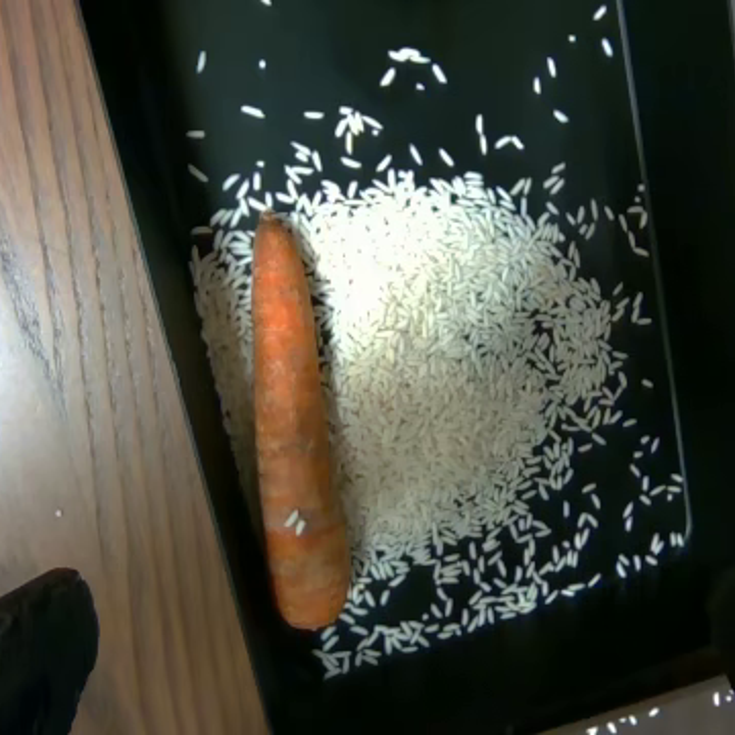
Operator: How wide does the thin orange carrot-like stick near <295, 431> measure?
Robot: ~2.3 cm
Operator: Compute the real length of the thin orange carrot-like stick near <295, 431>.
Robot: ~12.9 cm
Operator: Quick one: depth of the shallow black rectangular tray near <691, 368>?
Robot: ~25.3 cm
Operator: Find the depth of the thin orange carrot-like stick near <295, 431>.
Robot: ~20.3 cm
